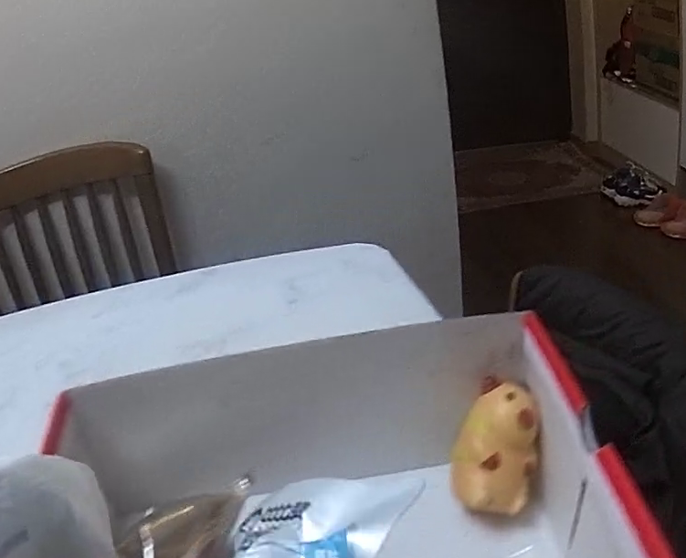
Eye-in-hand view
Q1. Report the depth value at the wooden chair near (56, 215). Report lengths in feet.
A1. 4.3 feet

Q2. Can you see whether the spot at pixel (248, 146) or the yellow toy chick near (496, 458) is farther from the camera?
A2. the spot at pixel (248, 146)

Q3. Which is at a greater distance from the camera, the spot at pixel (408, 293) or the spot at pixel (150, 453)?
A3. the spot at pixel (408, 293)

Q4. What distance is the spot at pixel (16, 194) from the camera at, in feet?
A4. 4.0 feet

Q5. Could you figure out which of the spot at pixel (605, 34) and the spot at pixel (131, 135) is farther away?
A5. the spot at pixel (605, 34)

Q6. What's the depth of the spot at pixel (670, 217) in this frame, in feet?
A6. 7.6 feet

